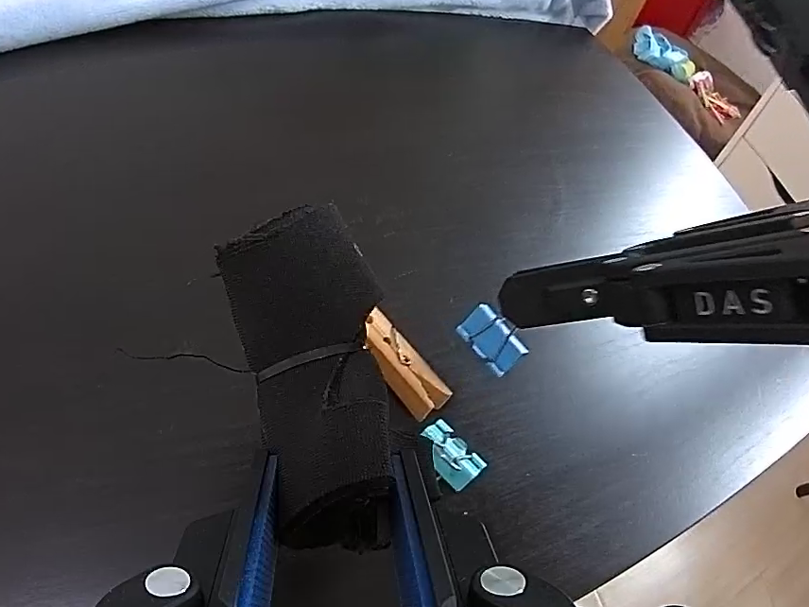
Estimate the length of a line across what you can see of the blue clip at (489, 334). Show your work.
Actual span ≈ 2.5 cm
Endpoints: (470, 313), (515, 362)
Span in the image = √((515 - 470)² + (362 - 313)²) = 67 px
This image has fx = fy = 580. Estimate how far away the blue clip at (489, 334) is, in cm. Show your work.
Depth = focal length × actual span / span in the image = 580 × 2.5 / 67 = 21.6 cm
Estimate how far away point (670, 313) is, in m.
0.113
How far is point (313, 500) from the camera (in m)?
0.102
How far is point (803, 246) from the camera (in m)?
0.092
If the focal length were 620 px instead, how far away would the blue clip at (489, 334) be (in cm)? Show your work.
Depth = focal length × actual span / span in the image = 620 × 2.5 / 67 = 23.1 cm
